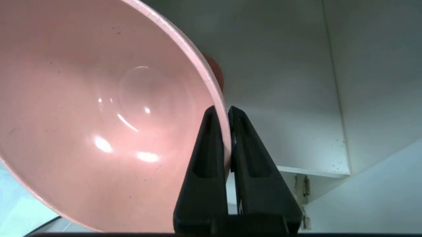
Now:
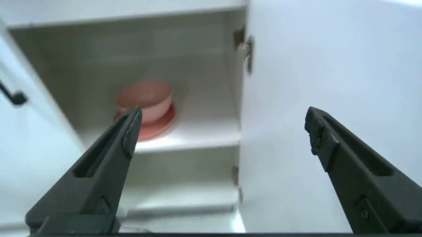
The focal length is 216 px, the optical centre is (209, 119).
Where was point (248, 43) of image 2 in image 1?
out of view
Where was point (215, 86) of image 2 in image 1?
[298, 45]
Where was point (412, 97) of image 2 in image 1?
out of view
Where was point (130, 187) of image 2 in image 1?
hidden
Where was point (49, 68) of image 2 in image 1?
out of view
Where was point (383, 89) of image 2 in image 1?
out of view
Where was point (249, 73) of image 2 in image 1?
out of view
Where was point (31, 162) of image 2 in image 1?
out of view
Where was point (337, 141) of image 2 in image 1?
on the gripper
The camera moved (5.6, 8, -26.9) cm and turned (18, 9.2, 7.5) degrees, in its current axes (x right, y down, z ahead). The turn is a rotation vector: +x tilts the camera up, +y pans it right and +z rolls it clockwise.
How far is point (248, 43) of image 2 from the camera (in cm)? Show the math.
Same point in image 1: out of view, so can't triangulate
Depth ≈ 32.3 cm
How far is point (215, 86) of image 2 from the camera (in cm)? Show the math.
Same point in image 1: (298, 45)
Lens distortion: small
With the camera's turn undone = (298, 45) rotated by (-18, -9.2, -7.5) degrees = (251, 110)
Shift in x = 251 - 215 = 36 px
Pixels from centre = 251 - 209 = 42 px
Depth = (focal length × move right - pixels from centre × move ahead) / shift = (216 × 5.6 - 42 × (-26.9)) / 36 = (1209.6 - (-1129.8)) / 36 = 2339.4 / 36 = 65.0 cm
